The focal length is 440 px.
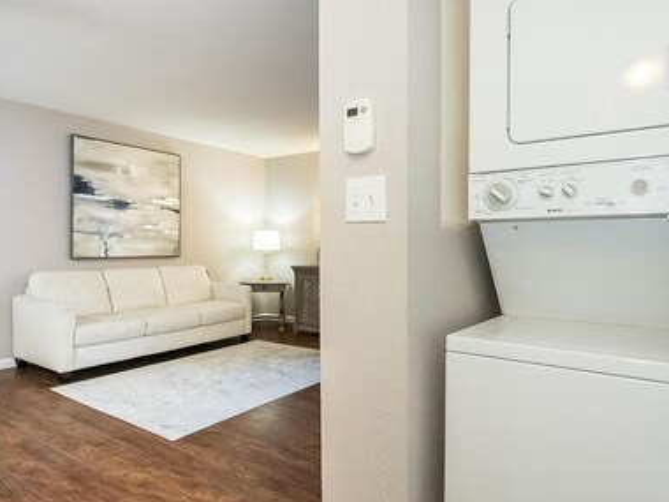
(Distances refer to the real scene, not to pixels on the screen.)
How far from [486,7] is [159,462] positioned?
2.35m

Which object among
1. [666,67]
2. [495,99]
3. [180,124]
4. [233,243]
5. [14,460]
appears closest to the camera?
[666,67]

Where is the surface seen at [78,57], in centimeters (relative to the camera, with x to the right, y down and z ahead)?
(-173, -131, 300)

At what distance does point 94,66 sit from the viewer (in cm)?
314

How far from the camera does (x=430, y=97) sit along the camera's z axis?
1171mm

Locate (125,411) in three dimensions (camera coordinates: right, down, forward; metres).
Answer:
(-1.34, 1.03, 2.87)

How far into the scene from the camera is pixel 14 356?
3924mm

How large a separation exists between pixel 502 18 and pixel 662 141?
1.70 feet

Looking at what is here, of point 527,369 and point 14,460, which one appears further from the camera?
point 14,460

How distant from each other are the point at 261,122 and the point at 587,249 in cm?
388

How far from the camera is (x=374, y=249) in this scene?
1.11 m

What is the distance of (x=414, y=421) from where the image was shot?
1.10 m

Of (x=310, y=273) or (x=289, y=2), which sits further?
(x=310, y=273)

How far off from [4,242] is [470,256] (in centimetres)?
408

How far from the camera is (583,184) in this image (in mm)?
1088

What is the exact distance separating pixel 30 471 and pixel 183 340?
2.20 meters

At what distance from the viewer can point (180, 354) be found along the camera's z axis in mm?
4355

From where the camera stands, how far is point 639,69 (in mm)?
1027

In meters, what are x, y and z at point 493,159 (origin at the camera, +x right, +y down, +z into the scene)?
(0.43, -0.25, 1.21)

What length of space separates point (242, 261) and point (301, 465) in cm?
421

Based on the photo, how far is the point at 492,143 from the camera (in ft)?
3.97

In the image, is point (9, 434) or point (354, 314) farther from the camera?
point (9, 434)

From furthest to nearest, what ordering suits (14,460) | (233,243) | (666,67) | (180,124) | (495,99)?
(233,243), (180,124), (14,460), (495,99), (666,67)
